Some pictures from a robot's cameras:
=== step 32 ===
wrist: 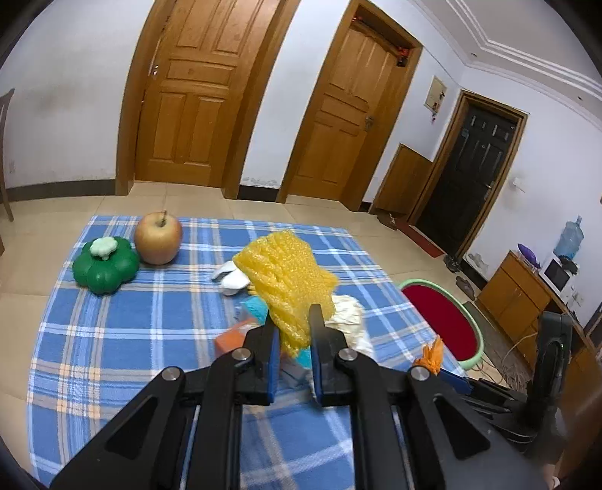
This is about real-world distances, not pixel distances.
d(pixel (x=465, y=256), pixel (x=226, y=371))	9ft
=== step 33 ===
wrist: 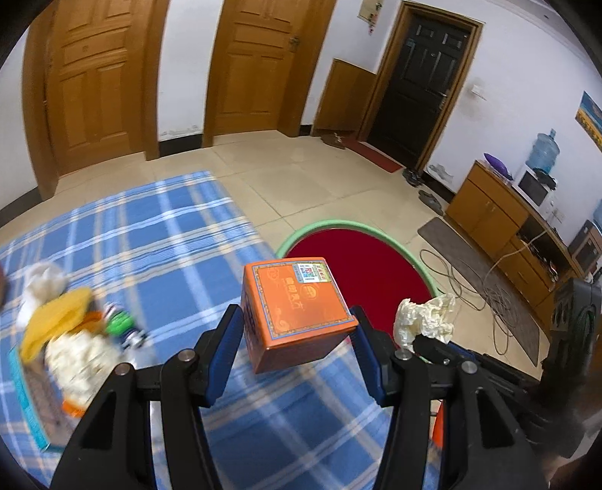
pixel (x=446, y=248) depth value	5ft
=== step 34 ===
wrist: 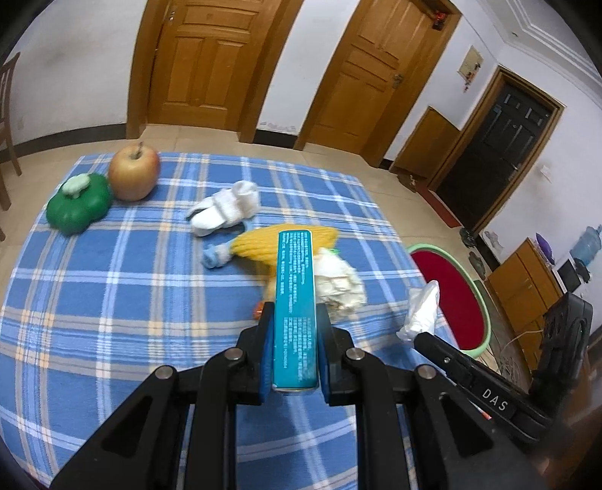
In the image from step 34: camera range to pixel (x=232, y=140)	5ft
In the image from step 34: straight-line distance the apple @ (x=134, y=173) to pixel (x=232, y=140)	5ft
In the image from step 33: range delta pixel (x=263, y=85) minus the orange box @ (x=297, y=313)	5ft
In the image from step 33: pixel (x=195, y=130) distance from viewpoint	5ft
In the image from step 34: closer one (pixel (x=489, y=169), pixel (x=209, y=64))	Pixel (x=209, y=64)
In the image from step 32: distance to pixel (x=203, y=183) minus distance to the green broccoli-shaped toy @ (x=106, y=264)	5ft
